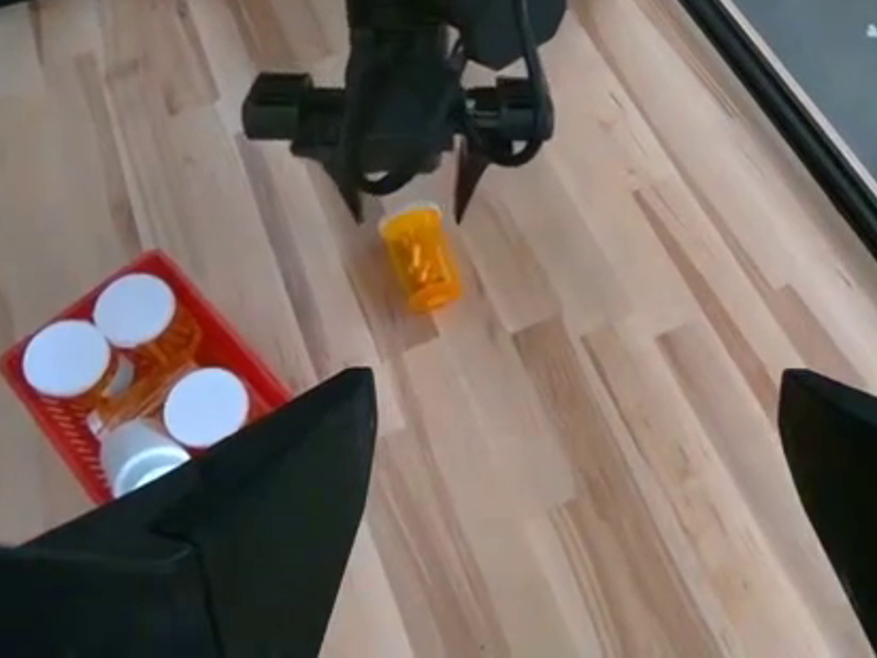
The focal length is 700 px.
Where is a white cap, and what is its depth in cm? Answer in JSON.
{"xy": [135, 305], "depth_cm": 37.5}
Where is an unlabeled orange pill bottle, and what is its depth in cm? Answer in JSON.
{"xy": [414, 224], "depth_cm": 47.5}
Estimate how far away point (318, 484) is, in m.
0.083
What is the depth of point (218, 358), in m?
0.421
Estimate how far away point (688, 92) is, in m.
0.580
